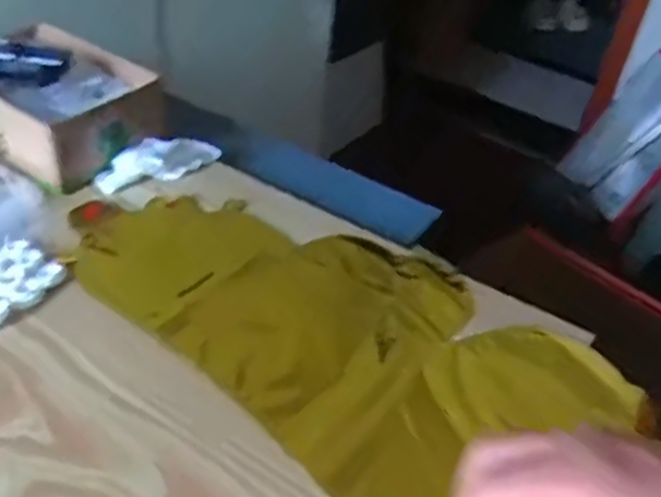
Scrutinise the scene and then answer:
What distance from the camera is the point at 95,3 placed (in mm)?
1067

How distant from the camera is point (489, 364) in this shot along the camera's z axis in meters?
0.486

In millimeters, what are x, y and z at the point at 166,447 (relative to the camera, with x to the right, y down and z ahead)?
(-99, 119, 407)

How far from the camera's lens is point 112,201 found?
609 millimetres

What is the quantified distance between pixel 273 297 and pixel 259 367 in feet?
0.206

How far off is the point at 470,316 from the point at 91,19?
857 millimetres

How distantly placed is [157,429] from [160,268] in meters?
0.155

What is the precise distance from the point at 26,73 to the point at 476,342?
45.6 centimetres

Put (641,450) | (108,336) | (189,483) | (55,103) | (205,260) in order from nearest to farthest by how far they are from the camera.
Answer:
(641,450), (189,483), (108,336), (205,260), (55,103)

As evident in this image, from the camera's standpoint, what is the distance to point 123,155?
2.014 feet

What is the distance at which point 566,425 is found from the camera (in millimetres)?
465

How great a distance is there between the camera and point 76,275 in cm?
52.0

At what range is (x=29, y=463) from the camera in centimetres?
39.5

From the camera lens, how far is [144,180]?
0.615m

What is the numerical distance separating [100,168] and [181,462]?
309 millimetres

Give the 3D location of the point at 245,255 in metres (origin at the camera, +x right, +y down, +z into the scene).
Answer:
(-0.069, 0.005, 0.551)

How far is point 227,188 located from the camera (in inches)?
24.22

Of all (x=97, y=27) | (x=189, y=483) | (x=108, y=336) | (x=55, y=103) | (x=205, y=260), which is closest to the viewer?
(x=189, y=483)

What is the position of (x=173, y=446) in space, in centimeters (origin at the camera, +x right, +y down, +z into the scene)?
(-9.4, 11.9, 40.8)

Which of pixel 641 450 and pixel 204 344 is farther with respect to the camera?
pixel 204 344

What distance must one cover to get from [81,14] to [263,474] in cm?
92.8

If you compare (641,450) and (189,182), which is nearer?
(641,450)

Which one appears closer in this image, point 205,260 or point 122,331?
point 122,331
